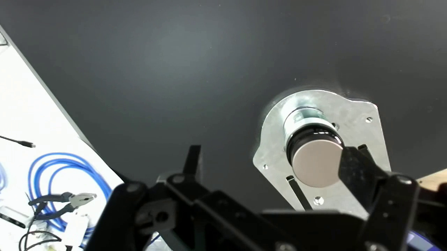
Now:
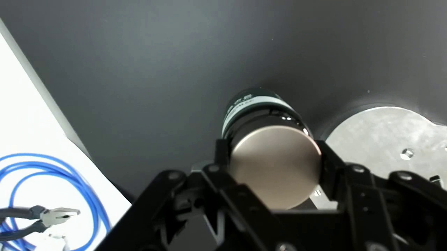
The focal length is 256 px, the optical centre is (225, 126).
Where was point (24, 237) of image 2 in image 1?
[60, 216]
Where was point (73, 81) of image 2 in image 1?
[77, 95]
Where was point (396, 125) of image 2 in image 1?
[319, 105]
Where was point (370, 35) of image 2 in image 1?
[288, 34]
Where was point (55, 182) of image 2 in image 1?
[76, 173]
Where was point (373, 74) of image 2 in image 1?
[297, 64]
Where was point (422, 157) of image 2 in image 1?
[346, 130]
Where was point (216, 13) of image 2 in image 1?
[168, 32]
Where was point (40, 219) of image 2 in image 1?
[69, 202]
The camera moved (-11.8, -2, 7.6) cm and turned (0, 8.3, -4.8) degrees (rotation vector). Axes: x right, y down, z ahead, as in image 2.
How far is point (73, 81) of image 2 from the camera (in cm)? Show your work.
Match in image 1: (77, 95)
Lens distortion: small
Corrected for the turn = (77, 95) rotated by (0, -8.3, 4.8) degrees = (26, 77)
Shift in x = 26 - 73 = -47 px
Pixels from centre = 26 - 225 = -199 px
Depth = (focal length * move right - pixels from centre * move ahead) / shift = (256 * (-11.8) - (-199) * 7.6) / (-47) = (-3020.8 - (-1512.4)) / (-47) = -1508.4 / (-47) = 32.1 cm
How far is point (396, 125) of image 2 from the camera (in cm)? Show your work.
Match in image 1: (319, 105)
Lens distortion: small
Corrected for the turn = (319, 105) rotated by (0, -8.3, 4.8) degrees = (280, 112)
Shift in x = 280 - 396 = -116 px
Pixels from centre = 280 - 225 = 55 px
Depth = (focal length * move right - pixels from centre * move ahead) / shift = (256 * (-11.8) - 55 * 7.6) / (-116) = (-3020.8 - 418) / (-116) = -3438.8 / (-116) = 29.6 cm
